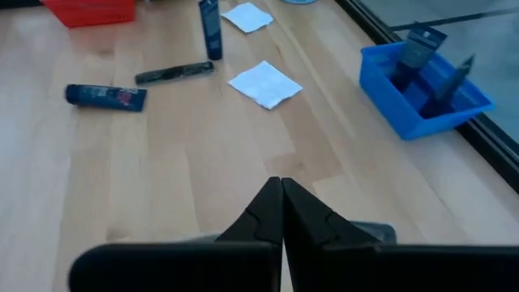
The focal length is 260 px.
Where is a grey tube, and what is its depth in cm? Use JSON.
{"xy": [174, 71], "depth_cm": 43.1}
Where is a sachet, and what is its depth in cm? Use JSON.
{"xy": [265, 83], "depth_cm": 42.3}
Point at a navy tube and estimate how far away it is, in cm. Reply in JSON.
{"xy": [106, 96], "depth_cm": 37.2}
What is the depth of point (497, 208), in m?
0.31
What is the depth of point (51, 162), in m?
0.33
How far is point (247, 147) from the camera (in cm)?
35.0
